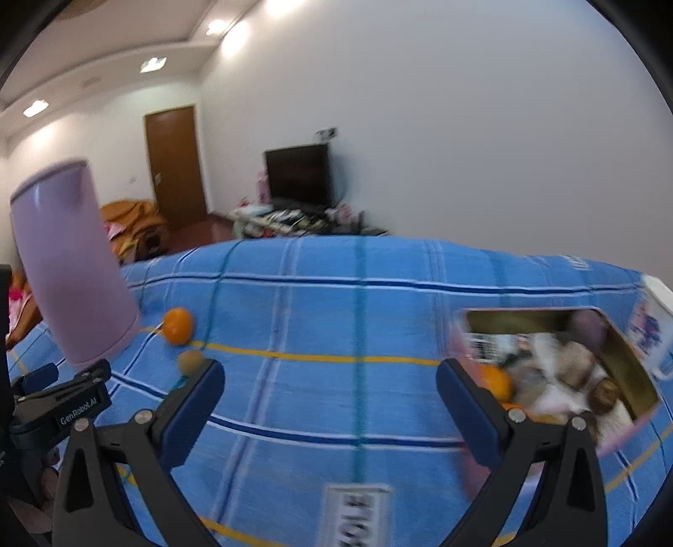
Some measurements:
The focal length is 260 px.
what depth is the spot at pixel column 283, row 287 at
Measure in cm.
26.4 cm
When you look at this picture and think about how far things are from the camera, which would you say is nearer, the spot at pixel column 419, row 250 or the spot at pixel column 124, row 240?
the spot at pixel column 419, row 250
How far does the camera sit from the spot at pixel column 181, row 148 (cm)?
328.0 cm
When you look at this photo, can you tell me which of the two, the spot at pixel column 491, row 267 or the spot at pixel column 390, row 78, is positioned farther away from the camera that took it?
the spot at pixel column 390, row 78
depth from camera for the spot at pixel column 500, row 380
Measure in cm.
13.8 cm
